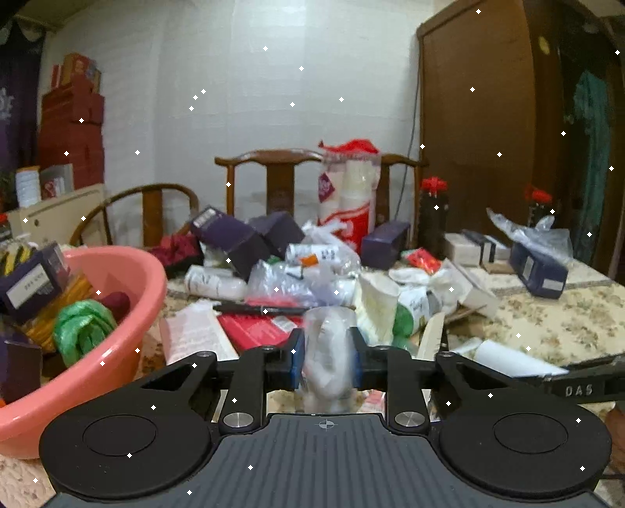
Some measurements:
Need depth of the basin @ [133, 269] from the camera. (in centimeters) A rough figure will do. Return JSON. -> {"estimate_cm": 30}
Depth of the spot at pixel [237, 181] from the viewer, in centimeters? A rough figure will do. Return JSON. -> {"estimate_cm": 137}
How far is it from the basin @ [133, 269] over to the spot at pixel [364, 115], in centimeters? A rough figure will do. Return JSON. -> {"estimate_cm": 139}
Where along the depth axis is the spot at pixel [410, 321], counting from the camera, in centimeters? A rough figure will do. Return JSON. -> {"estimate_cm": 31}
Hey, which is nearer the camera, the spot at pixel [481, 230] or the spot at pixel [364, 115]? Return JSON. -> {"estimate": "spot at pixel [481, 230]"}
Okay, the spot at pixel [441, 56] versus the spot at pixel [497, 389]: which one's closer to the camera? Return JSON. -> {"estimate": "spot at pixel [497, 389]"}
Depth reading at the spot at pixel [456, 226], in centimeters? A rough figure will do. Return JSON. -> {"estimate_cm": 127}
